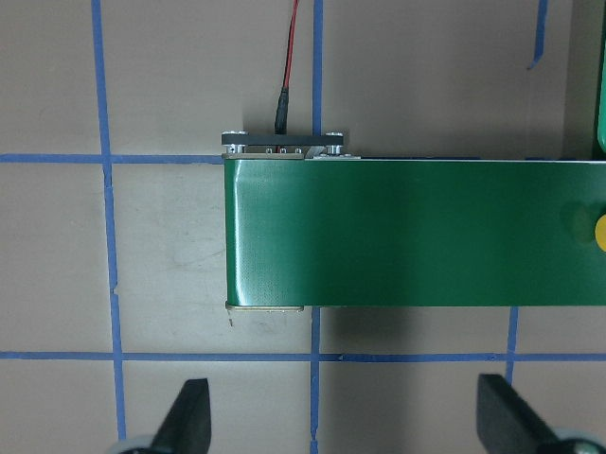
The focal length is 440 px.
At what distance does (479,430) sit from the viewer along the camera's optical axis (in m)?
0.144

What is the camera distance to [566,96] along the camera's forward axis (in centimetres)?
49.4

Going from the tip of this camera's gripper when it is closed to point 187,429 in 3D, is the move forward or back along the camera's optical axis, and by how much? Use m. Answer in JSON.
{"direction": "back", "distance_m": 0.040}

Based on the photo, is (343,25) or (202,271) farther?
(202,271)

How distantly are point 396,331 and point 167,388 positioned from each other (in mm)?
291

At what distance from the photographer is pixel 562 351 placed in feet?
1.778

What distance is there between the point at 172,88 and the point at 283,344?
325mm

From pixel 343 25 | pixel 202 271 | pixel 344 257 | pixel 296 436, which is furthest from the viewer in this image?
pixel 296 436

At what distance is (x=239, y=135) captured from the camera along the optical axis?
430mm

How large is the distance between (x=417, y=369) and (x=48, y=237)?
469 millimetres

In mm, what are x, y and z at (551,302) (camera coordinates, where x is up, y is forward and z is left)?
(-76, 453, -254)

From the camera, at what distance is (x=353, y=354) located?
21.23 inches

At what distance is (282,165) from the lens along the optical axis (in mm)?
430

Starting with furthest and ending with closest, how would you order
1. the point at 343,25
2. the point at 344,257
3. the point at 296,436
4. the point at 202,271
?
the point at 296,436
the point at 202,271
the point at 343,25
the point at 344,257

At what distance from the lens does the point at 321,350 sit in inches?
21.19

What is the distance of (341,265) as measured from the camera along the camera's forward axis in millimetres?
445

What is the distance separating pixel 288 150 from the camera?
460 millimetres

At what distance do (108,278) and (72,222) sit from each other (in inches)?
3.02

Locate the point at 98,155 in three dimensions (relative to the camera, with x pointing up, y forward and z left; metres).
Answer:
(0.083, 0.498, 0.235)

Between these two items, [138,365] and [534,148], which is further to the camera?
[138,365]

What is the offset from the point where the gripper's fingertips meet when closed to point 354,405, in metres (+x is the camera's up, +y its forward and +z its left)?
(-0.164, 0.390, -0.049)

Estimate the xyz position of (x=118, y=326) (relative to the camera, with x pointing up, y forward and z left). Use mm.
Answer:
(-119, 531, 226)

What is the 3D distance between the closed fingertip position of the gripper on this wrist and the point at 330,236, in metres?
0.286

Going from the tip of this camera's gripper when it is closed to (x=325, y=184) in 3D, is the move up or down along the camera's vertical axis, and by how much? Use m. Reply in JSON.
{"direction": "up", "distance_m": 0.101}

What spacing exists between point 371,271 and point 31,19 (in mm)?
456

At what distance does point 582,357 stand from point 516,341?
3.47 inches

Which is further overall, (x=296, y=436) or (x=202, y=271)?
(x=296, y=436)
